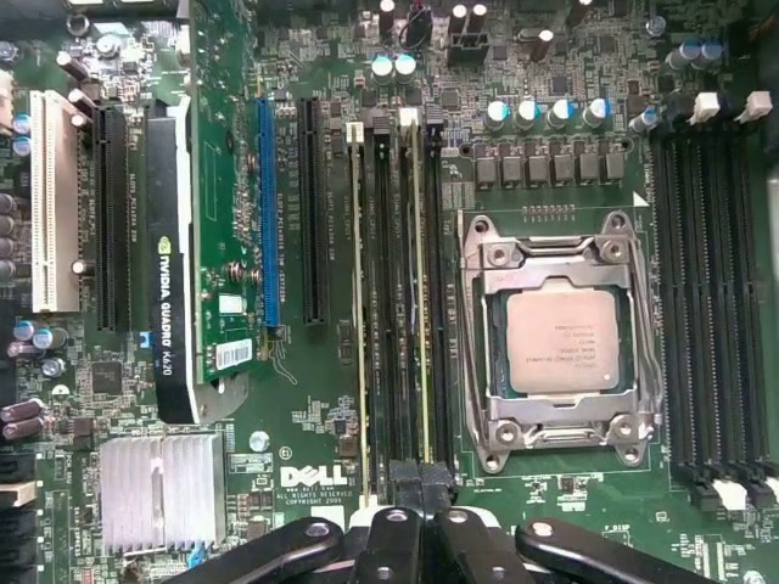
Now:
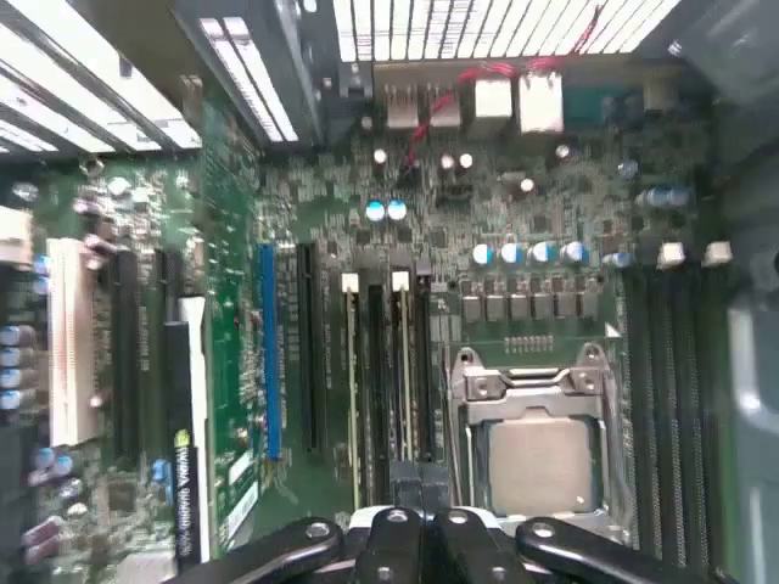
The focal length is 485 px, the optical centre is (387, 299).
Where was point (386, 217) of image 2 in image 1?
[394, 76]
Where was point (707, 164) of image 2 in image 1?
[743, 19]
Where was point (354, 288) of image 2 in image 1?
[360, 138]
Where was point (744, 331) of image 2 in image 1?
out of view
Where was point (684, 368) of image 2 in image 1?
[719, 239]
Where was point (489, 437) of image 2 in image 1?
[507, 308]
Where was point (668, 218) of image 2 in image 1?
[700, 79]
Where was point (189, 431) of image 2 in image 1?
[173, 237]
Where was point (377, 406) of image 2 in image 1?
[384, 275]
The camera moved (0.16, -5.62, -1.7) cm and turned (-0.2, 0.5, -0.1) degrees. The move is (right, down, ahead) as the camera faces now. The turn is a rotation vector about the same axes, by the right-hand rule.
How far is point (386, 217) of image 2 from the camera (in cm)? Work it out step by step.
Same point in image 1: (394, 76)
Lens distortion: small
Corrected for the turn = (394, 76) rotated by (0.2, -0.5, 0.1) degrees = (390, 74)
Disparity in y = 74 - 217 = -143 px
Pixels from centre = 74 - 299 = -225 px
Depth = (focal length * move down - pixels from centre * move ahead) / disparity = (485 * (-5.62) - (-225) * (-1.7)) / (-143) = (-2725.7 - 382.5) / (-143) = -3108.2 / (-143) = 21.7 cm
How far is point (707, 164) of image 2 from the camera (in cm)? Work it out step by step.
Same point in image 1: (743, 19)
Lens distortion: small
Corrected for the turn = (743, 19) rotated by (0.2, -0.5, 0.1) degrees = (738, 19)
Disparity in y = 19 - 164 = -145 px
Pixels from centre = 19 - 299 = -280 px
Depth = (focal length * move down - pixels from centre * move ahead) / disparity = (485 * (-5.62) - (-280) * (-1.7)) / (-145) = (-2725.7 - 476) / (-145) = -3201.7 / (-145) = 22.1 cm
